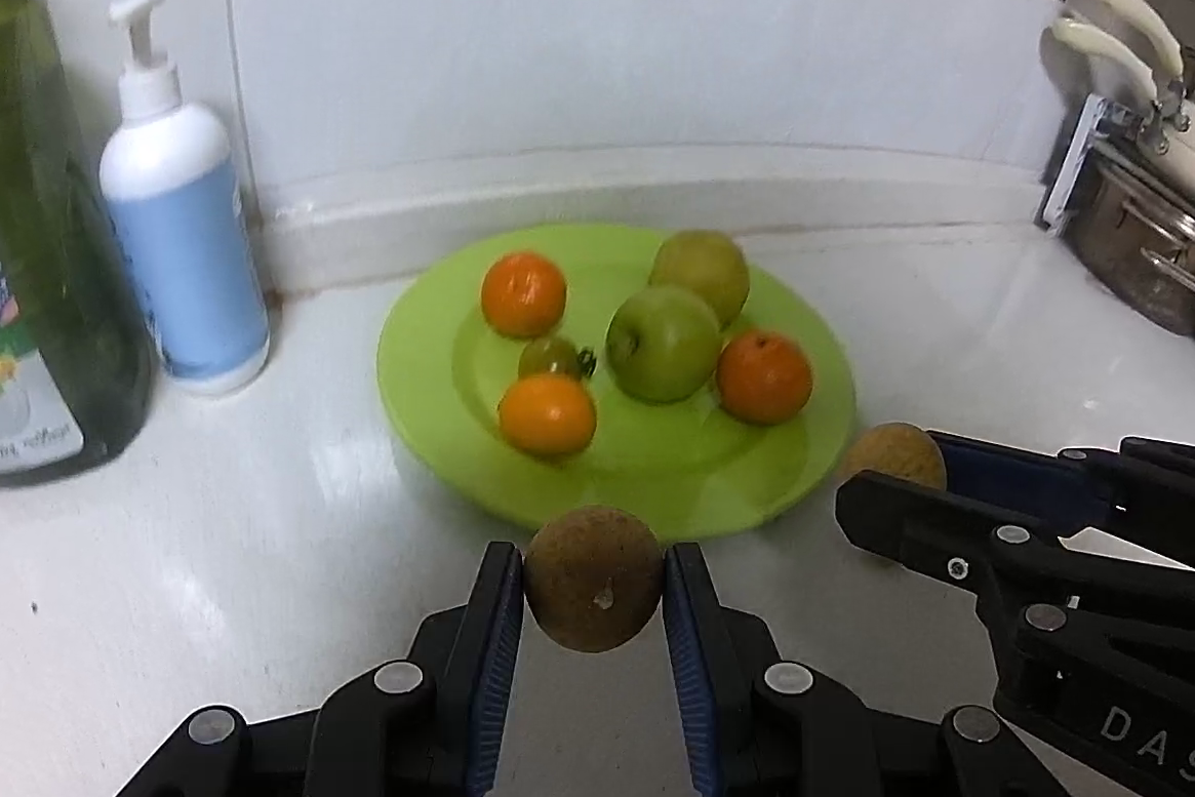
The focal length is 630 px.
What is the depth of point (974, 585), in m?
0.10
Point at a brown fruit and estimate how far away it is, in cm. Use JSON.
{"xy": [596, 562], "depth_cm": 11.0}
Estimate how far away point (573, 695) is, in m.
0.19
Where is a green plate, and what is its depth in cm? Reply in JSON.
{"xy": [681, 465], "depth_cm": 25.5}
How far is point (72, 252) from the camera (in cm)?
18.3
